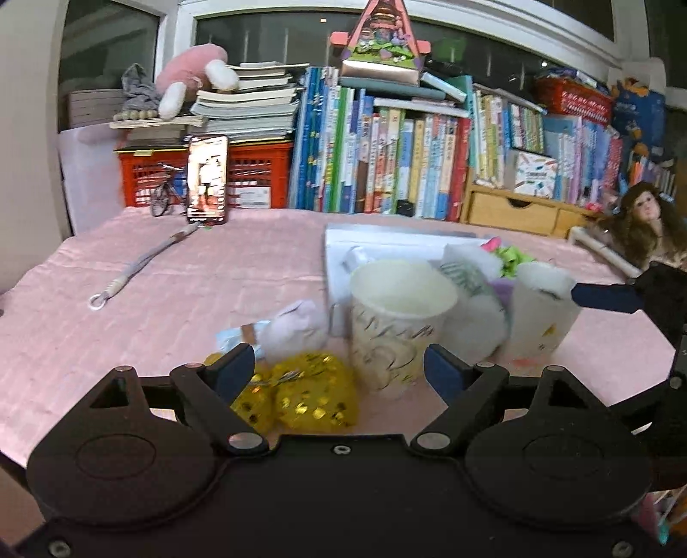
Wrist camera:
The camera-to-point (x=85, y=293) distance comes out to 303mm.
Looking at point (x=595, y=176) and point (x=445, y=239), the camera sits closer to point (x=445, y=239).
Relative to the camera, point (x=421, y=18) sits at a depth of 611mm.
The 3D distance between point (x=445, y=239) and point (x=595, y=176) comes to 559mm.
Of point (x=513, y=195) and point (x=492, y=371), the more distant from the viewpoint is point (x=513, y=195).
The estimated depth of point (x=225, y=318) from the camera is 301mm.
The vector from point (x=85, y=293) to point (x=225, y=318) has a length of 202mm.
